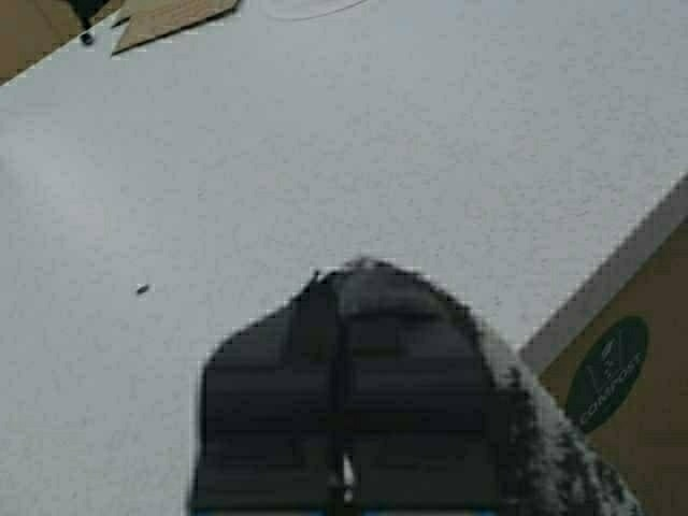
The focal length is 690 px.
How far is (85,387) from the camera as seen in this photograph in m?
0.428

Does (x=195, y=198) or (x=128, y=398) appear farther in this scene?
(x=195, y=198)

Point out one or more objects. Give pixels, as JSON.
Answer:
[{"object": "patterned cloth", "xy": [559, 453]}]

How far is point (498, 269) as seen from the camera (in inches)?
14.84

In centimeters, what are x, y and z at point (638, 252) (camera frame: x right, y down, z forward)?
(14.3, 0.5, 37.3)

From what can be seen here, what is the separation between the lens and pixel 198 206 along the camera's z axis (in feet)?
1.758

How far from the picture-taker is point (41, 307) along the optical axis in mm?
510

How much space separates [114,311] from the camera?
0.475 meters

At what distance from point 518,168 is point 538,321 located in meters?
0.125

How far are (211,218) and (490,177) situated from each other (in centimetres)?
21.1

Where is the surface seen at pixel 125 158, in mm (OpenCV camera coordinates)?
(-227, -79, 641)

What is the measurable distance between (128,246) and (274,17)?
34.7 cm

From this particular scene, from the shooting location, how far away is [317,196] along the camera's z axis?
0.489 meters

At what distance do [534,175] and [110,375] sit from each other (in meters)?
0.287

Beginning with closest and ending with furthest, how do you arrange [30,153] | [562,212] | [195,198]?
1. [562,212]
2. [195,198]
3. [30,153]

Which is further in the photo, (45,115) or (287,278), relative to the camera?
(45,115)

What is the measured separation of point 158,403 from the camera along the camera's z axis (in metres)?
0.395

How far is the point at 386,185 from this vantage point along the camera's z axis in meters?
0.469
